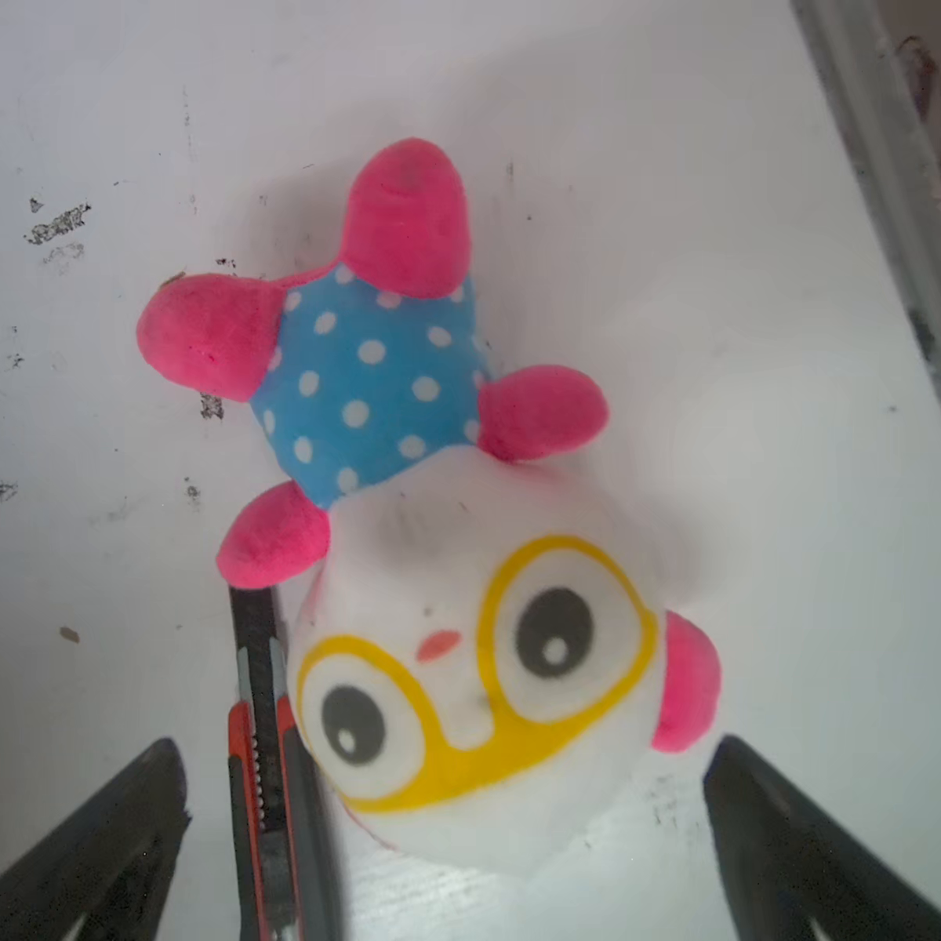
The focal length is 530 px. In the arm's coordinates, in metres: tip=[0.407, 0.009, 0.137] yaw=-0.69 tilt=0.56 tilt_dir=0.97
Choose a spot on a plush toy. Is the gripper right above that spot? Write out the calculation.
Plush toy: pixel (495, 664)
Spot straight below the gripper: (448, 713)
Offset right in the picture ≈ 0.010 m
Offset up in the picture ≈ 0.010 m
Picture right, in the arm's axes = (cos(yaw), sin(yaw)) = (cos(-0.69), sin(-0.69)) = (0.771, -0.637)
Picture up, in the arm's axes = (-sin(yaw), cos(yaw)) = (0.637, 0.771)
Move = offset right × picture right + offset up × picture up = 0.010 × (0.771, -0.637) + 0.010 × (0.637, 0.771) = (0.014, 0.001) m
Goal = tip + move = (0.407, 0.009) + (0.014, 0.001) = (0.421, 0.010) m
Length of the move = √(0.014² + 0.001²) = 0.014 m
Lined up (within 0.02 m)? 0.014 < 0.02, so yes
